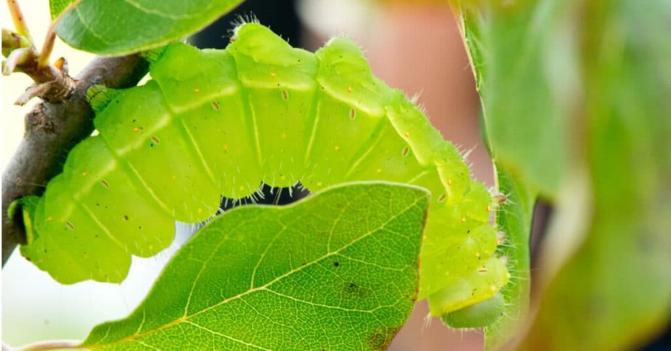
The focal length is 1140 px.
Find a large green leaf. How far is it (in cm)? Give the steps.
Position in the image: (288, 277)
Edges: (84, 342), (420, 239)
Span in pixels = √((420 - 84)² + (342 - 239)²) = 351 px
Actual span ≈ 4.6 cm
Distance from the camera = focal length · actual span / span in pixels = 1140 · 4.6 / 351 = 14.9 cm
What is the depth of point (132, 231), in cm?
18.8
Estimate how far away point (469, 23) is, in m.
0.174
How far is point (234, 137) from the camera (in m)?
0.185
